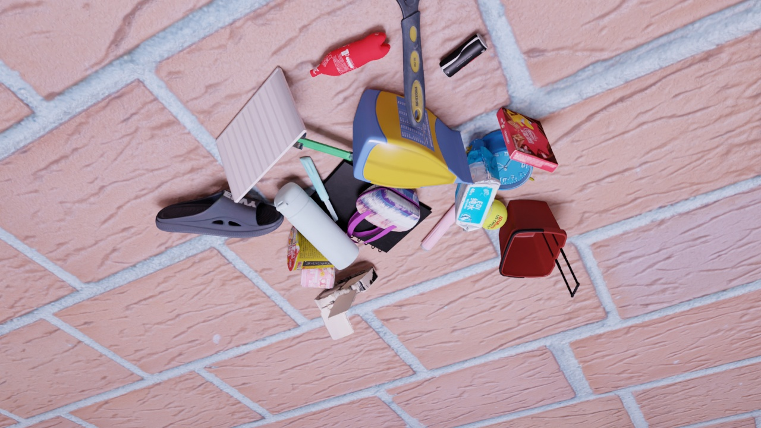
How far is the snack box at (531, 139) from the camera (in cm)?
97.6
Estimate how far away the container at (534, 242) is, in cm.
113.8
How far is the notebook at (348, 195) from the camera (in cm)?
117.2
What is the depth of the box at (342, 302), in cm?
126.6
